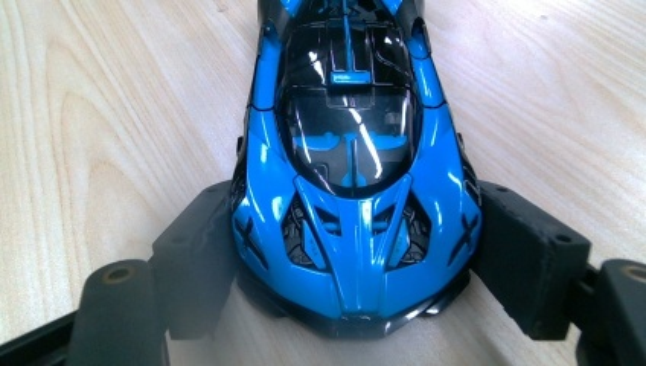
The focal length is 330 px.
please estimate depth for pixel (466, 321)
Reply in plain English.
Seen from the camera, pixel (466, 321) lies at a depth of 94 mm.

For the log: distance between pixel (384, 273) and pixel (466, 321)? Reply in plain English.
Straight-line distance, pixel (384, 273) to pixel (466, 321): 41 mm.

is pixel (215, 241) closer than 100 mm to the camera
yep

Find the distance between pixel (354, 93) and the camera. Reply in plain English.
The scene depth at pixel (354, 93) is 83 mm.

